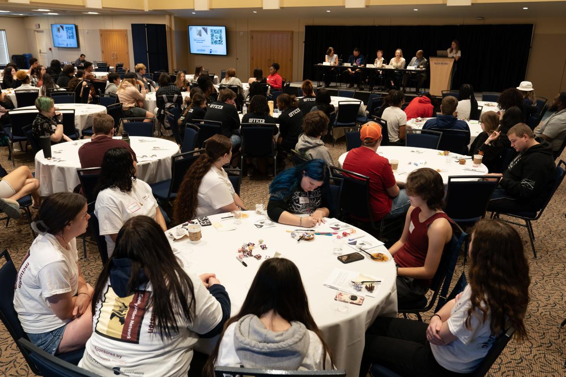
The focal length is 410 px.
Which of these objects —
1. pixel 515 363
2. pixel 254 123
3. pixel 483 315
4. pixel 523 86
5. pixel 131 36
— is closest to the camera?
pixel 483 315

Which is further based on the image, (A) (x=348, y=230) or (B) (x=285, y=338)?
(A) (x=348, y=230)

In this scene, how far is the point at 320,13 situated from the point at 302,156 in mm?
12091

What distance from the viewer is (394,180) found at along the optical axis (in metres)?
3.90

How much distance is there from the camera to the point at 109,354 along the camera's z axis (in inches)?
68.9

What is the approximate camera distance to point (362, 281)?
2.40m

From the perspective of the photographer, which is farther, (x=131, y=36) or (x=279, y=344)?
(x=131, y=36)

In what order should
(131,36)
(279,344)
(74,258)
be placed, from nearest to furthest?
(279,344)
(74,258)
(131,36)

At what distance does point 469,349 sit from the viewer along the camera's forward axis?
1936 millimetres

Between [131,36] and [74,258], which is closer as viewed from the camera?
[74,258]

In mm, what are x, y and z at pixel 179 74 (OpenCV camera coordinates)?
(-2573, -2835, 10320)

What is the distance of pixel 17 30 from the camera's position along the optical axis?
2361 centimetres

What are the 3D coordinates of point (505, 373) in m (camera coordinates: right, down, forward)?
(1.56, 1.30, 2.91)

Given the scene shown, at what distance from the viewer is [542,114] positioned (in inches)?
339

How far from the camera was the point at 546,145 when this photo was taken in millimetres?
4355

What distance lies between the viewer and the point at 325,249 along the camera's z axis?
9.12 ft

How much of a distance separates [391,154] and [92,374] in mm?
4387

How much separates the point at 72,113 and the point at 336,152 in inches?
191

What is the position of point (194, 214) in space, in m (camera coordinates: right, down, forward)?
(-0.75, 0.22, 3.50)

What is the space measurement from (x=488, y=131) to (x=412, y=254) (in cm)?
320

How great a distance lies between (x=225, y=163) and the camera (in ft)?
11.6

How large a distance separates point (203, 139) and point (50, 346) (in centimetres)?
442

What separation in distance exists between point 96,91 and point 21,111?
4.15 m
